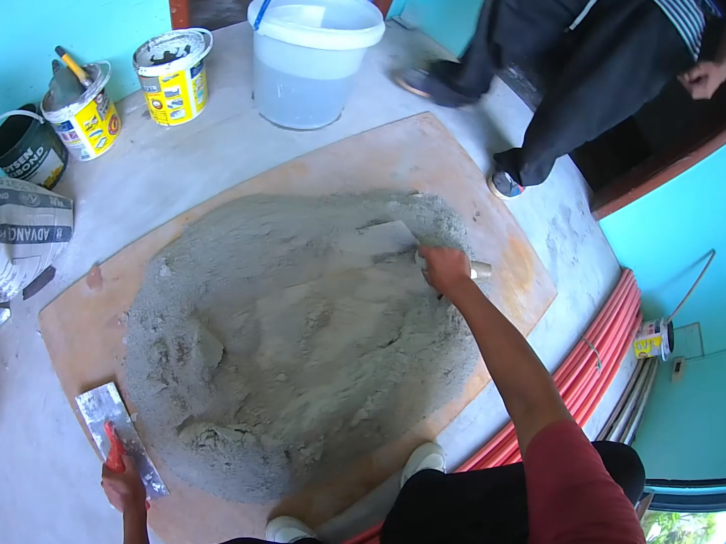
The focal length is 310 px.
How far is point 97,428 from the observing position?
0.359m

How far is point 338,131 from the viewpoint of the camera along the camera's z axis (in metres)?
0.740

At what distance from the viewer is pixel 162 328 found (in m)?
0.431

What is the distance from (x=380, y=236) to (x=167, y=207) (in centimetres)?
45.3

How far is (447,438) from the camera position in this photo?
0.595 m

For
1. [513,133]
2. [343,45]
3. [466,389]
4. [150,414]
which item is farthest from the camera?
[513,133]

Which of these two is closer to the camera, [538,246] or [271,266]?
[271,266]

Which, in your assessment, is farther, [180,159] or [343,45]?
[180,159]

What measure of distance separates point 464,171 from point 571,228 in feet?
1.707

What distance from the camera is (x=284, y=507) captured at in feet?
1.463

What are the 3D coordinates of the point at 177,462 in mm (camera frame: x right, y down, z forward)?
(-317, 339, 393)

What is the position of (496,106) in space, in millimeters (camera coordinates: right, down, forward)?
(528, -628, 981)

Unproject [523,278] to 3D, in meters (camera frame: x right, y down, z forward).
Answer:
(0.452, 0.014, 0.784)

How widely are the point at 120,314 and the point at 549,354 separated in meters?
1.062

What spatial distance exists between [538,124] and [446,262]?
19.10 inches

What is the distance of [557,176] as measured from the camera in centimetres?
101.9

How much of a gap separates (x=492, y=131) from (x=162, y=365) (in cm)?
114.3

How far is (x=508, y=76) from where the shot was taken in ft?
3.989

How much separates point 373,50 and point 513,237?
30.13 inches

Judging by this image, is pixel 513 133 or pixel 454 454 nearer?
pixel 454 454

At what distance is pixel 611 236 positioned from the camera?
104.9cm

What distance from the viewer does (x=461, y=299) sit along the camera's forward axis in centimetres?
47.9

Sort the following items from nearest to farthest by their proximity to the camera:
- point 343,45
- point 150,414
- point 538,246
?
point 150,414 < point 343,45 < point 538,246
